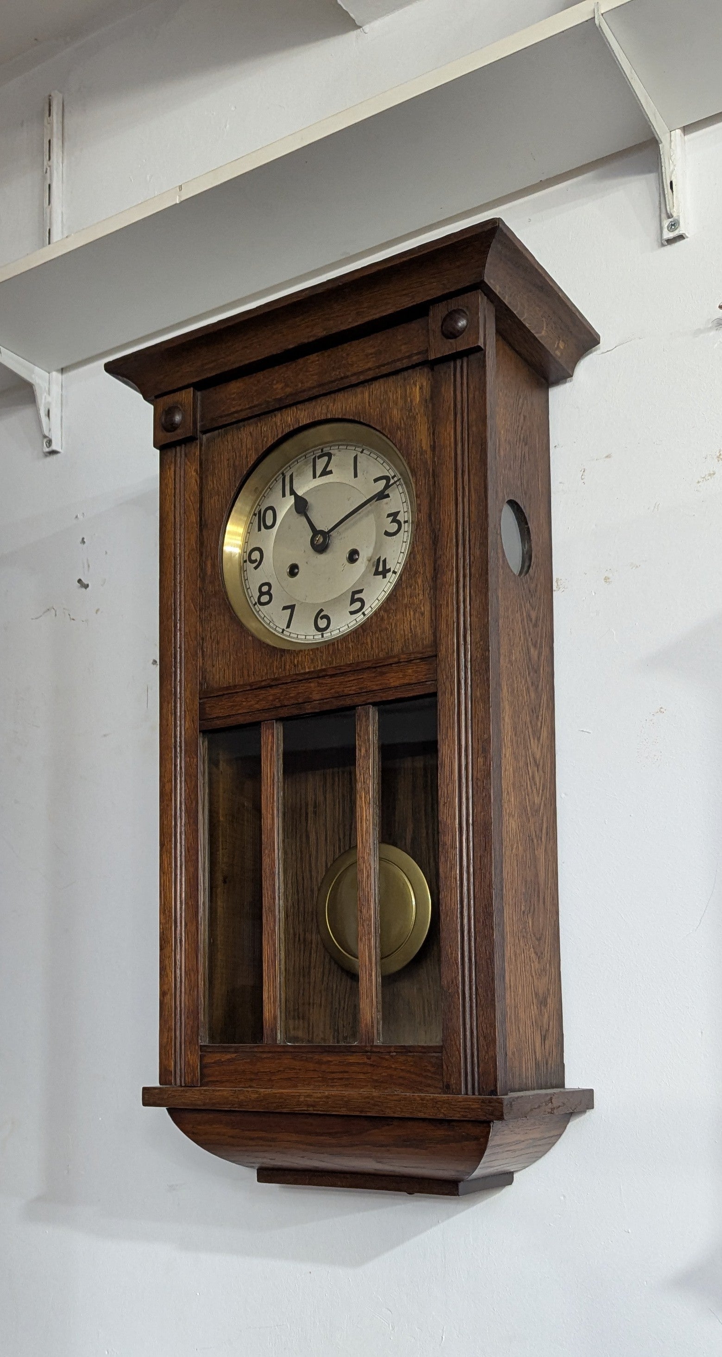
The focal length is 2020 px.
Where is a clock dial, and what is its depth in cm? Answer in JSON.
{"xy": [318, 535], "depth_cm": 167.8}
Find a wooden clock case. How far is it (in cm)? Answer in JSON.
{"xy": [399, 654], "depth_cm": 159.6}
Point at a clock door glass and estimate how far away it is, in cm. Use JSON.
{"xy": [422, 852], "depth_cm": 157.3}
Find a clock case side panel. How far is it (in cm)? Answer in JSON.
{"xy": [498, 728], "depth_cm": 156.2}
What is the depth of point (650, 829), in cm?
163.2
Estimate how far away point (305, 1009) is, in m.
1.608
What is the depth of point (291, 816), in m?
1.642
